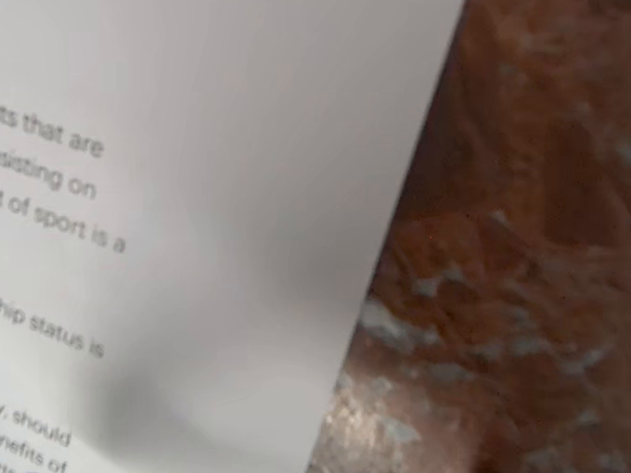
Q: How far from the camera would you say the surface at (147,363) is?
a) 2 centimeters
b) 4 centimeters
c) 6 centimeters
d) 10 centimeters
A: d
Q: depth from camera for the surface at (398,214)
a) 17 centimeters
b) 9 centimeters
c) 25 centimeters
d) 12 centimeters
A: b
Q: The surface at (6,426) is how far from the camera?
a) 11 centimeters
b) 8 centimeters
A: a
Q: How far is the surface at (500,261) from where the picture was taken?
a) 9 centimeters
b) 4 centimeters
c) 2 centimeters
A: a
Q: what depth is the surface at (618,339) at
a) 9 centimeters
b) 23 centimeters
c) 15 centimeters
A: a
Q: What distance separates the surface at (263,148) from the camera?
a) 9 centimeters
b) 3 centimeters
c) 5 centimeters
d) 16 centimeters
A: a
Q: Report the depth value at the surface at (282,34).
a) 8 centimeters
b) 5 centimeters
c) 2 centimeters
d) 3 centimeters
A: a
